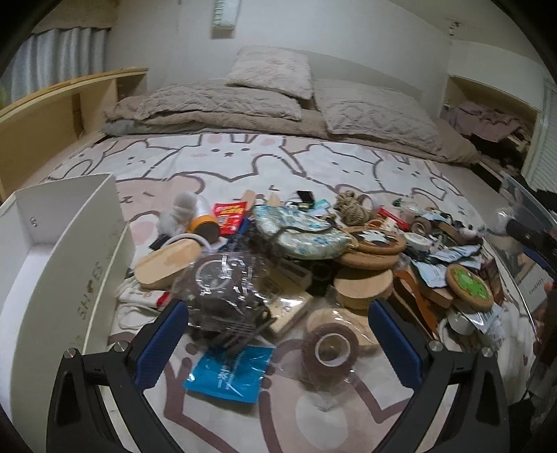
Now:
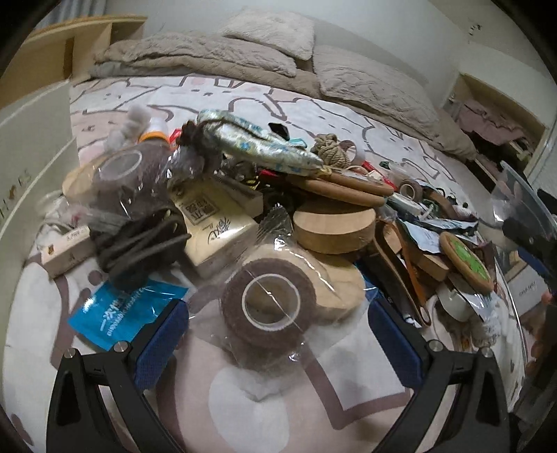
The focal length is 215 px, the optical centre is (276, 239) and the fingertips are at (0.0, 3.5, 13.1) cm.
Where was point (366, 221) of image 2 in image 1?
[386, 282]
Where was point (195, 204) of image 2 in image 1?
[264, 287]
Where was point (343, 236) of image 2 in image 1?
[371, 297]
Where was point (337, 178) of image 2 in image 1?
[362, 248]
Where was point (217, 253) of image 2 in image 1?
[289, 322]
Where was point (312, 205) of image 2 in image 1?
[345, 271]
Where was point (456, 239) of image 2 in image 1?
[460, 267]
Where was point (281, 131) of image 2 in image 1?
[308, 198]
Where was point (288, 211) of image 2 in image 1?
[329, 278]
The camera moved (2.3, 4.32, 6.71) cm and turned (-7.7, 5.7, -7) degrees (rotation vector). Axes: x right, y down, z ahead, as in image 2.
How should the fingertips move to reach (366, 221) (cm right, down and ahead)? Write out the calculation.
Same point in image 1: (386, 282)
Lens distortion: too large to triangulate
Depth by eye ≈ 14.9 cm
Right of the camera ≈ 6.7 cm
Down from the camera ≈ -1.3 cm
Offset = (right, down, depth) - fingertips = (6.7, -1.3, 14.9) - (0.0, 3.5, 13.1) = (6.7, -4.8, 1.8) cm
Between the fingers? no
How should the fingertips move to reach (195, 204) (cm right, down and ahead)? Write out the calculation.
Same point in image 1: (264, 287)
Lens distortion: small
Corrected for the turn = (264, 287) rotated by (7.7, -5.7, 7) degrees = (239, 255)
Shift in y = 255 - 204 = 51 px
Pixels from centre = 255 - 239 = 16 px
Depth = (focal length · move down - pixels from centre · move ahead) / shift = (215 · 4.32 - 16 · 6.71) / 51 = (928.8 - 107.36) / 51 = 821.44 / 51 = 16.1 cm
Right of the camera ≈ -6.4 cm
Down from the camera ≈ -2.8 cm
Offset = (right, down, depth) - fingertips = (-6.4, -2.8, 16.1) - (0.0, 3.5, 13.1) = (-6.4, -6.3, 3.0) cm
Between the fingers? no
